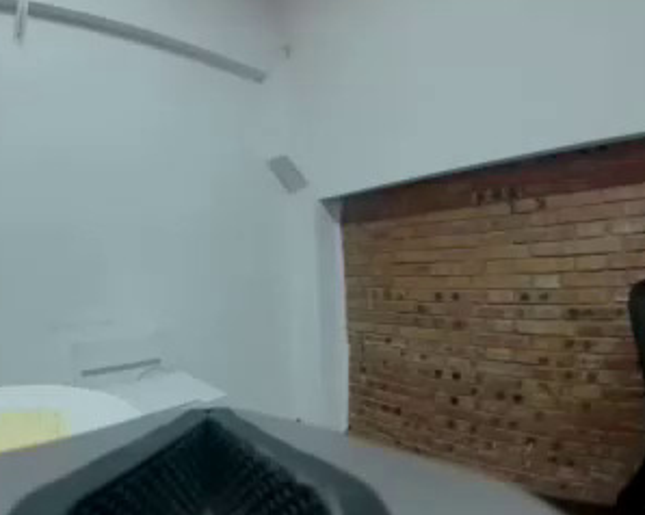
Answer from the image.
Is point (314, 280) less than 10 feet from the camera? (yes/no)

yes

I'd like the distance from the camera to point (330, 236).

about 5.7 feet

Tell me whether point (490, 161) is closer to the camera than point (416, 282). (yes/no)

yes

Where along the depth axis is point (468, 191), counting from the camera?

about 4.6 feet

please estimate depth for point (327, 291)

about 5.6 feet

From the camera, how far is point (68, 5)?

about 2.5 feet

